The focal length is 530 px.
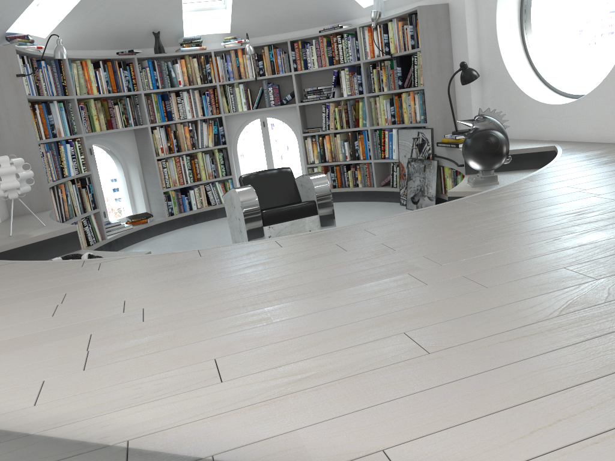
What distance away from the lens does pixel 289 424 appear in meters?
1.04

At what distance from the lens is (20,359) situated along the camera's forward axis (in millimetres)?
1528

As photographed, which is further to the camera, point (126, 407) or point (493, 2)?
point (493, 2)

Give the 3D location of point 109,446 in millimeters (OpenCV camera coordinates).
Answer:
(-392, 459, 1052)

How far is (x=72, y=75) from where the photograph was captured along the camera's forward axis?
210 inches

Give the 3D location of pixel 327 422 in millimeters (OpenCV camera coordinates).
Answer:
(38, 404, 1031)

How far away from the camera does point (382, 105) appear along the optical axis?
611cm

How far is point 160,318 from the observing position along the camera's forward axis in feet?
5.57

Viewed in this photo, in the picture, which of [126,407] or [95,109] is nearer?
[126,407]

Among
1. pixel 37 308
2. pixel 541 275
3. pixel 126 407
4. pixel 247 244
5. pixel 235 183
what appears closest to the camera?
pixel 126 407

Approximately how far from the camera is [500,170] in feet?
14.3

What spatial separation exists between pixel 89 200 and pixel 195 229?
1293mm

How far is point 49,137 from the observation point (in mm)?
4901

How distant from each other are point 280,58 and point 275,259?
4.83 metres

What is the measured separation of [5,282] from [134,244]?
11.9 feet

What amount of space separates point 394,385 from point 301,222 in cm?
352

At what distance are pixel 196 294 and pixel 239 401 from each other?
0.78 m

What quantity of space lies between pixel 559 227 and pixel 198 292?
139 cm

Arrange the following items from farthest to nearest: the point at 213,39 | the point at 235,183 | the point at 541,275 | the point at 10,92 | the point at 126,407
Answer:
the point at 235,183 > the point at 213,39 > the point at 10,92 > the point at 541,275 > the point at 126,407

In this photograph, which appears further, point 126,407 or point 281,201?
point 281,201

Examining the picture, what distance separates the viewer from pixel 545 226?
2103 mm

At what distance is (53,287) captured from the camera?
220 centimetres

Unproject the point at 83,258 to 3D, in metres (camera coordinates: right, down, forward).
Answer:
(-1.38, 0.27, 3.27)
